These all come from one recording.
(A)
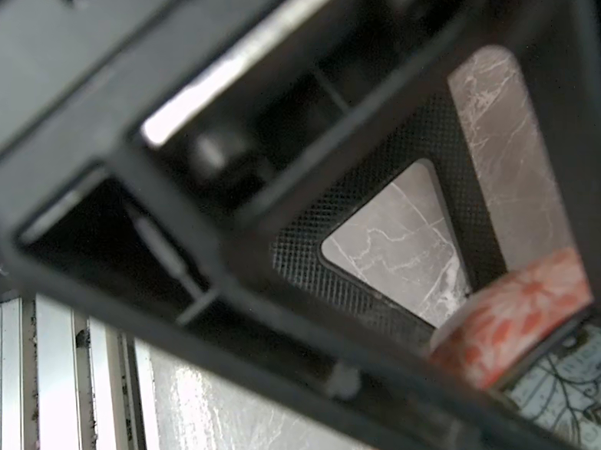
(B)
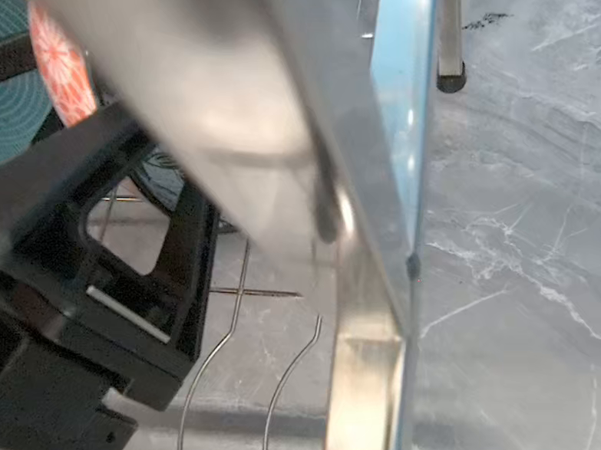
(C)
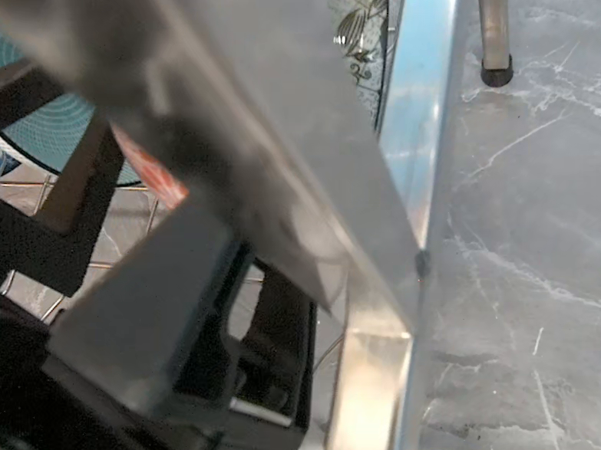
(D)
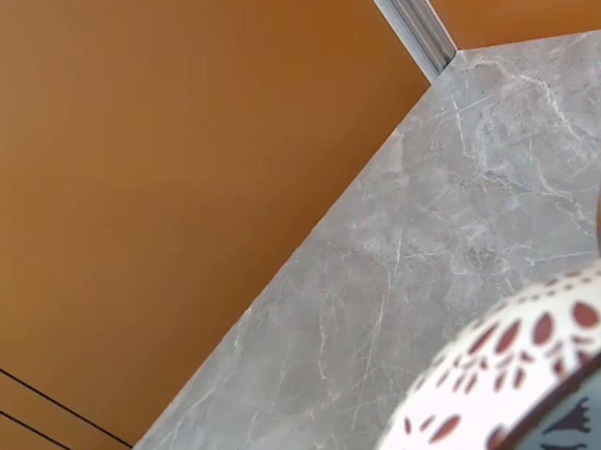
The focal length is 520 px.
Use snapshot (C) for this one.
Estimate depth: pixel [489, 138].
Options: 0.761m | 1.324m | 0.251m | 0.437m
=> 0.251m
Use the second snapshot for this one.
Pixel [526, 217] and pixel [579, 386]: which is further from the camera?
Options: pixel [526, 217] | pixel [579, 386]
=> pixel [526, 217]
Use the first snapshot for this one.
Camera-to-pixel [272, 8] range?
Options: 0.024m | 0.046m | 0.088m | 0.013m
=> 0.046m
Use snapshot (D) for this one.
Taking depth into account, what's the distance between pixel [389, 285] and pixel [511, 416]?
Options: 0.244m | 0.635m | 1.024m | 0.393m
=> 0.393m
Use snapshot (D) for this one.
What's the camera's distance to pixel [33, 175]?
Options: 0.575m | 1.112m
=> 0.575m
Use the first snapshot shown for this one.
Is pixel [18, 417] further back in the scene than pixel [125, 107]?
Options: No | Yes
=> Yes
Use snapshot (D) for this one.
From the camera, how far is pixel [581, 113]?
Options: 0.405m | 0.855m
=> 0.405m
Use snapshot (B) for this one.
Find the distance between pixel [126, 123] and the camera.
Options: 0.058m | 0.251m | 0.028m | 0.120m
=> 0.120m
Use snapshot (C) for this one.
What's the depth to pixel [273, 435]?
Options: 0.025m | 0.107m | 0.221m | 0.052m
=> 0.107m
